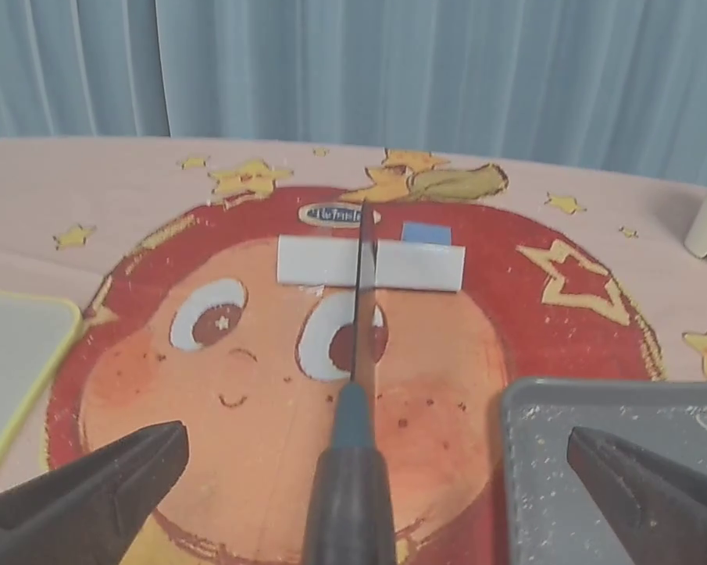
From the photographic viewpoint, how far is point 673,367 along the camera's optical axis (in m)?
0.197

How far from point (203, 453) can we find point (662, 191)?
0.510 meters

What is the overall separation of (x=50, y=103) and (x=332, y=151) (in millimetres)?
1094

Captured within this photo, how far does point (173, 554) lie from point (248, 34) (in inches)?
37.39

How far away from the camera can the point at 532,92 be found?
80.5cm

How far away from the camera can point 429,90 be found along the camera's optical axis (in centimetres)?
83.6

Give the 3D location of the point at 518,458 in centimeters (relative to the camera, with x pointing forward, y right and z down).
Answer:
(15.9, 6.8, 7.6)

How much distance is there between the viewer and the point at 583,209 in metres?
0.346

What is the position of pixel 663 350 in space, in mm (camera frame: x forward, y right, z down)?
(209, 188, 47)

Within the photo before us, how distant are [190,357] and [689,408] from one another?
0.267 meters

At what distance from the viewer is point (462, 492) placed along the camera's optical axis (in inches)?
6.13

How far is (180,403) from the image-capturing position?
7.41 inches

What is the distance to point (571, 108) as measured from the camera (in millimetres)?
809

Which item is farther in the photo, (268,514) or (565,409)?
(565,409)

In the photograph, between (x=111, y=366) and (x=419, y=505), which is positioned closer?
(x=419, y=505)

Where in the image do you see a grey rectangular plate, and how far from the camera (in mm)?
(565, 519), 139 mm

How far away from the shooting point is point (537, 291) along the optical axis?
0.255 meters

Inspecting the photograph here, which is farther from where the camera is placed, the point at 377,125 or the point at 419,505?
the point at 377,125
